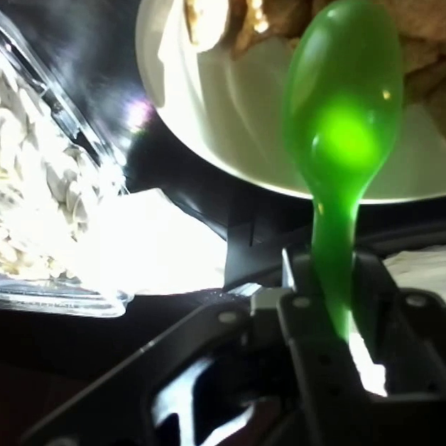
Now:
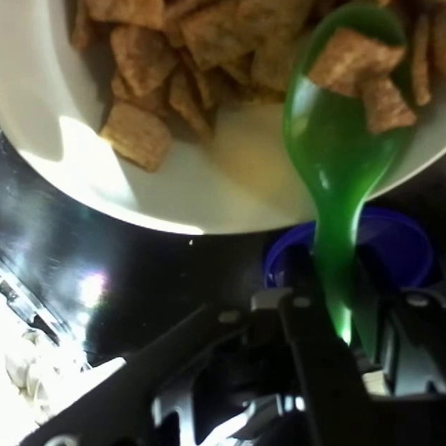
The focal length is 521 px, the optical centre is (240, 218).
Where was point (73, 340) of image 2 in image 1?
[114, 163]
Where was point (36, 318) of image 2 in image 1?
[79, 135]
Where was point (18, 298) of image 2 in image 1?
[62, 111]
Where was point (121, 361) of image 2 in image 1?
[158, 192]
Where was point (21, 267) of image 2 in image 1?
[68, 78]
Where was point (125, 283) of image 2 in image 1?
hidden
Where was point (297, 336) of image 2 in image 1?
on the gripper
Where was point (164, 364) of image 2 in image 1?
on the gripper
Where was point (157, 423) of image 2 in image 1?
on the gripper
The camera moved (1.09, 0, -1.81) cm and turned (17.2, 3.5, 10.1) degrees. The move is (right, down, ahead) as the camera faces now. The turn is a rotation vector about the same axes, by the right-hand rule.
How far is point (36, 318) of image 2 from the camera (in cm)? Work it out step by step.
Same point in image 1: (79, 135)
Lens distortion: small
Without the rotation = (79, 135) rotated by (-17.2, -3.5, -10.1) degrees = (44, 325)
Disparity in x = 44 - 36 = 8 px, too small to triangulate
Estimated depth ~ 27.8 cm
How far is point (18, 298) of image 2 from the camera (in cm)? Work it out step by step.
Same point in image 1: (62, 111)
Lens distortion: small
Without the rotation = (62, 111) rotated by (-17.2, -3.5, -10.1) degrees = (25, 304)
Disparity in x = 25 - 18 = 7 px, too small to triangulate
Estimated depth ~ 26.4 cm
